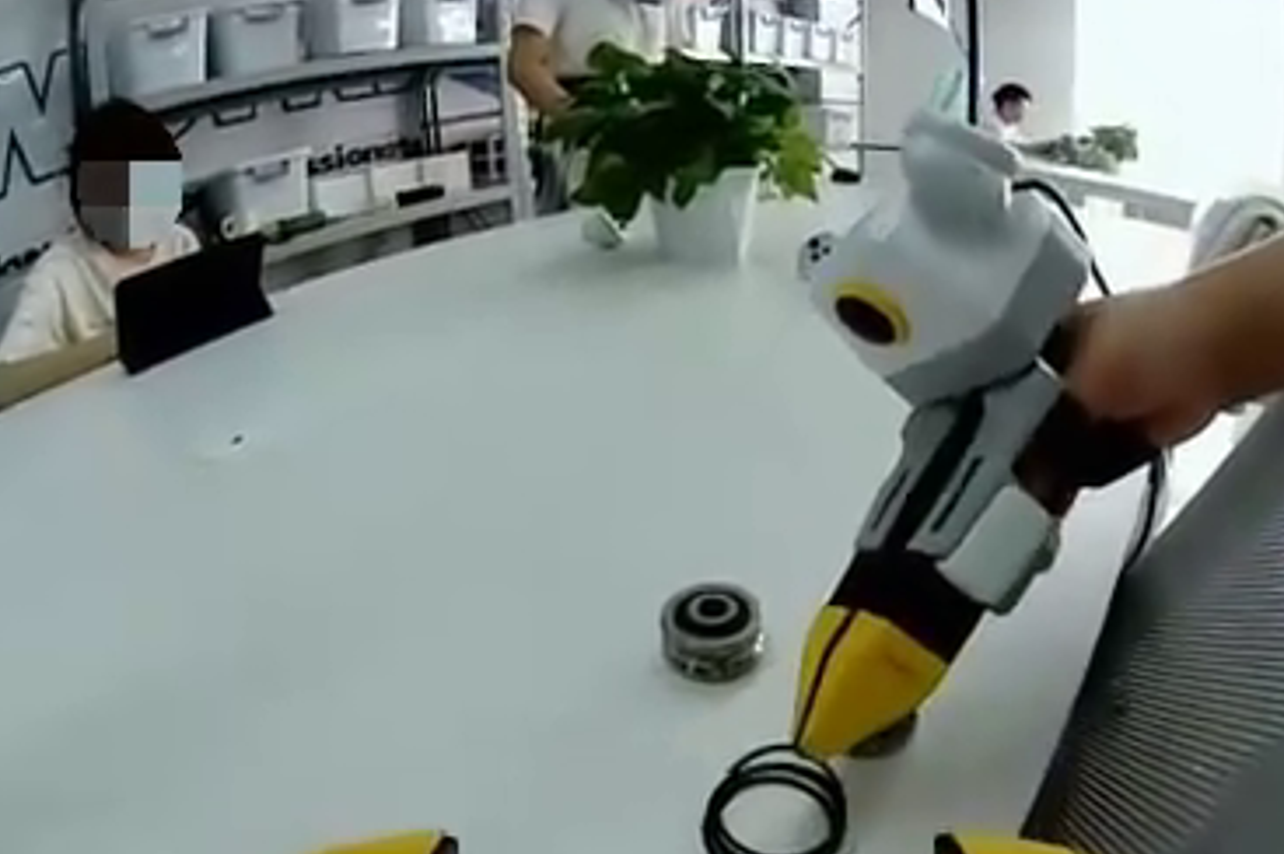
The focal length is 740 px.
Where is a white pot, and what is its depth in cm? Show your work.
Pixel: (704, 232)
Edges: (655, 218), (750, 218)
Span in pixels = 750 − 655 = 95 px
True span ≈ 12.5 cm
Distance from the camera = focal length × true span / span in pixels = 740 × 12.5 / 95 = 97.4 cm
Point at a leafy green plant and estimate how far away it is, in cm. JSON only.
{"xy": [655, 127], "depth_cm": 82.4}
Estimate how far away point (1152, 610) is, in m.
0.307
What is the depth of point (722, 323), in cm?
70.2
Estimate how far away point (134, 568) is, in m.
0.354
